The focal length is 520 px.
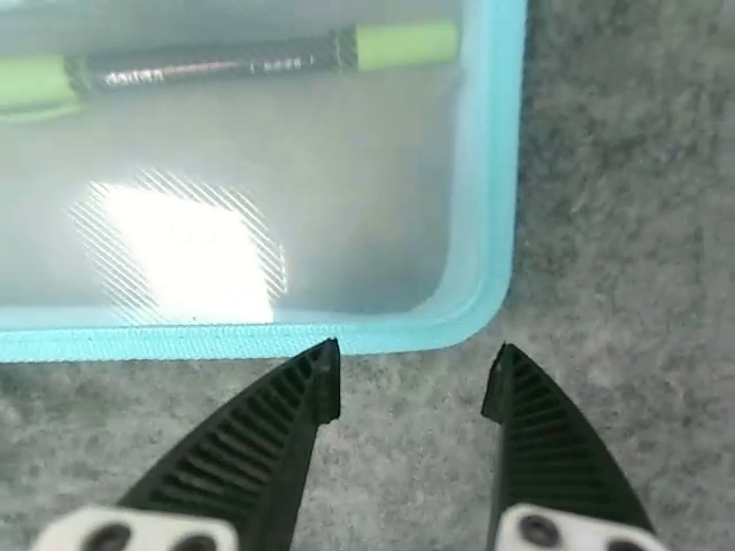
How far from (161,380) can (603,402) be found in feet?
0.460

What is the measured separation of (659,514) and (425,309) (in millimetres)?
102

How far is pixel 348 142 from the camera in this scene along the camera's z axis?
153 mm

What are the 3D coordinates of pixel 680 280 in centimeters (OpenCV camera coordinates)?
(9.0, 0.1, 15.6)

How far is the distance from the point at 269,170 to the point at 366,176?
0.096ft

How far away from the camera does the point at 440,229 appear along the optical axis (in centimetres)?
15.6

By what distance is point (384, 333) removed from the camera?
0.151 m

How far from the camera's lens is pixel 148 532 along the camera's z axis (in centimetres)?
7.2

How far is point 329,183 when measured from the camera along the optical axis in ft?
0.510

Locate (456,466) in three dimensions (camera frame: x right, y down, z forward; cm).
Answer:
(2.5, 6.2, 16.8)

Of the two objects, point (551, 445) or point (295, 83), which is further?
point (295, 83)

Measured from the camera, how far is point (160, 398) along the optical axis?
168 mm

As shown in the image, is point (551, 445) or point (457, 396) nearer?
point (551, 445)

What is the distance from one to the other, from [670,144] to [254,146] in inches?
4.78

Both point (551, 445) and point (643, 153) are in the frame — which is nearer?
point (551, 445)

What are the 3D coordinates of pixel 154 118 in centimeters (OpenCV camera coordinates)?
(-6.7, -4.7, 15.4)

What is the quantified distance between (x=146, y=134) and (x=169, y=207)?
0.072 feet

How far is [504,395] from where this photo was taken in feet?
0.362

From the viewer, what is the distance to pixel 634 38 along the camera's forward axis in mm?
146

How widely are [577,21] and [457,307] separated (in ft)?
0.287

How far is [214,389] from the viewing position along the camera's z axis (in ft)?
0.547
